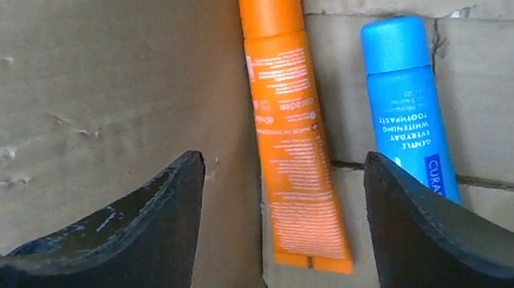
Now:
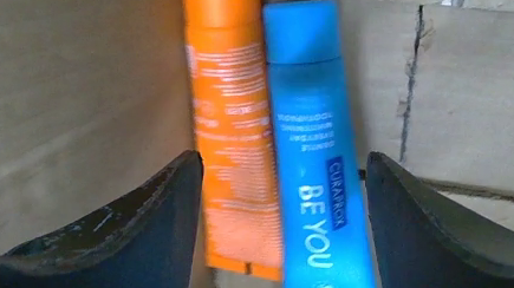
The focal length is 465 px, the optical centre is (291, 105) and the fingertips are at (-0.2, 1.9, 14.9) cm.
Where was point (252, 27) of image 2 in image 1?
[296, 35]
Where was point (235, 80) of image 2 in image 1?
[285, 80]
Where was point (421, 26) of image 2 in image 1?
[437, 37]
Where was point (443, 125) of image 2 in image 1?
[460, 124]
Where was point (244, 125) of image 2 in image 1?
[295, 119]
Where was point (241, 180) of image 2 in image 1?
[297, 171]
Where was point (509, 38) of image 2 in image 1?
[513, 44]
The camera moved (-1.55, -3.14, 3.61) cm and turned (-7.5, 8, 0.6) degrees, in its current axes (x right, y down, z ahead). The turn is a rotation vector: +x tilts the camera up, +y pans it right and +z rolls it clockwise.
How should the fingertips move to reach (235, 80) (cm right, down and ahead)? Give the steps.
Match in image 1: (285, 80)
Lens distortion: small
With the camera's turn undone = (285, 80) rotated by (7.5, -8, -0.6) degrees = (218, 18)
Parallax in y = 18 - 80 = -62 px
Pixels from centre = 18 - 105 = -87 px
Depth = (focal length × move down - pixels from centre × move ahead) / parallax = (465 × (-3.14) - (-87) × 3.61) / (-62) = (-1460.1 - (-314.07)) / (-62) = -1146.03 / (-62) = 18.5 cm
Right of the camera = (x - centre x) × depth / focal length = (235 - 291) × 18.5 / 465 = -2.2 cm
Down from the camera = (y - centre y) × depth / focal length = (80 - 105) × 18.5 / 465 = -1.0 cm
From the fingertips = (right, down, depth) - fingertips = (-2.2, -1.0, 18.5) - (-0.2, 1.9, 14.9) = (-2.0, -2.9, 3.6) cm
Between the fingers? no
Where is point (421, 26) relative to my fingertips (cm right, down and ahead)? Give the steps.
Match in image 1: (437, 37)
Lens distortion: small
With the camera's turn undone = (437, 37) rotated by (7.5, -8, -0.6) degrees = (370, -25)
Parallax in x = 370 - 421 = -51 px
Pixels from centre = 370 - 291 = 79 px
Depth = (focal length × move right - pixels from centre × move ahead) / parallax = (465 × (-1.55) - 79 × 3.61) / (-51) = (-720.75 - 285.19) / (-51) = -1005.94 / (-51) = 19.7 cm
Right of the camera = (x - centre x) × depth / focal length = (421 - 291) × 19.7 / 465 = 5.5 cm
Down from the camera = (y - centre y) × depth / focal length = (26 - 105) × 19.7 / 465 = -3.3 cm
From the fingertips = (right, down, depth) - fingertips = (5.5, -3.3, 19.7) - (-0.2, 1.9, 14.9) = (5.7, -5.2, 4.8) cm
Between the fingers? no
